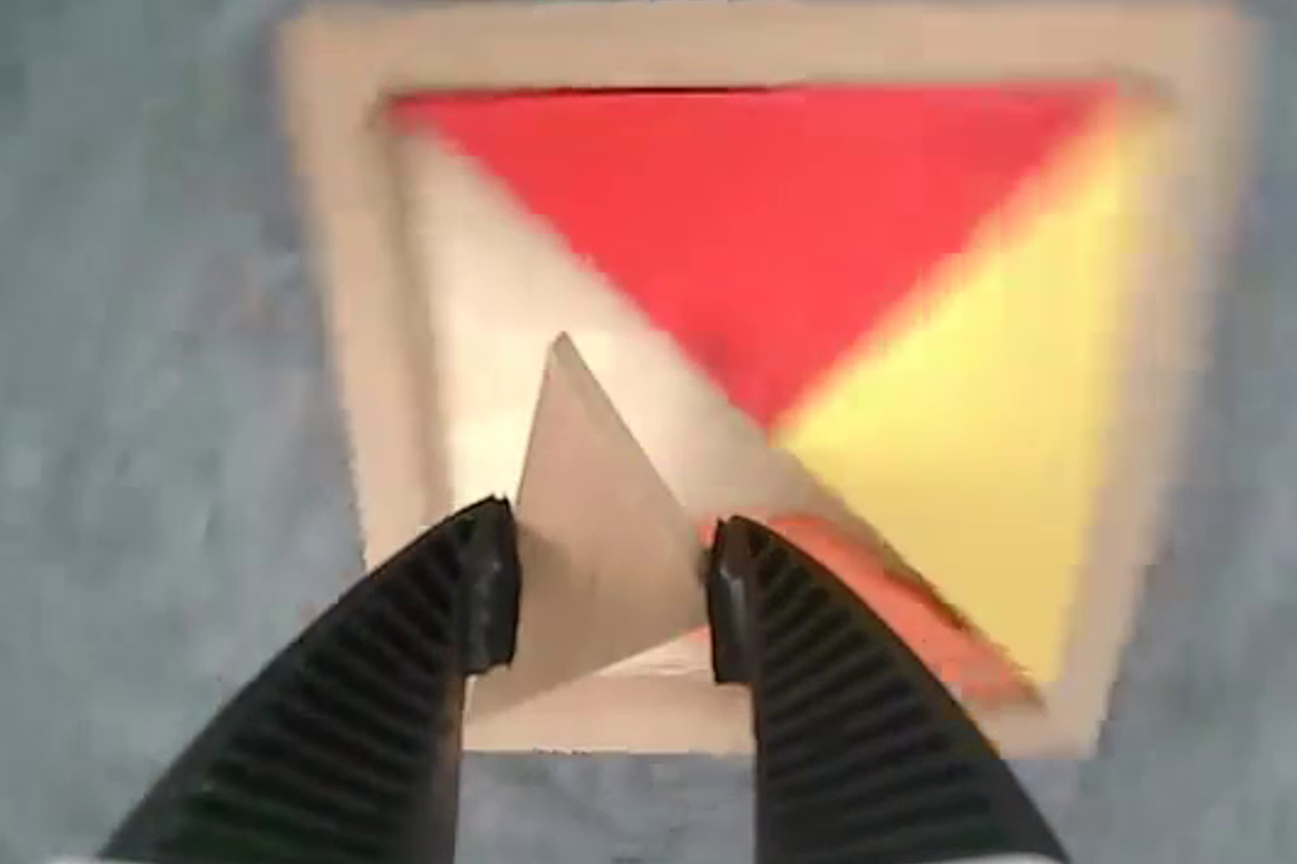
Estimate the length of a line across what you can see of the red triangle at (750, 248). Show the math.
Actual size ≈ 4.6 cm
Edges: (749, 91), (753, 415)
Apparent size = √((753 - 749)² + (415 - 91)²) = 324 px
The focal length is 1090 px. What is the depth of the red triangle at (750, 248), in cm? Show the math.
Distance from the camera = focal length · actual size / apparent size = 1090 · 4.6 / 324 = 15.5 cm
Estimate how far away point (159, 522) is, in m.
0.172
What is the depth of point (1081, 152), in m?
0.147
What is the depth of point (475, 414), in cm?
16.3
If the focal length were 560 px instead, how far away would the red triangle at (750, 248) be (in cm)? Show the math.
Distance from the camera = focal length · actual size / apparent size = 560 · 4.6 / 324 = 8.0 cm
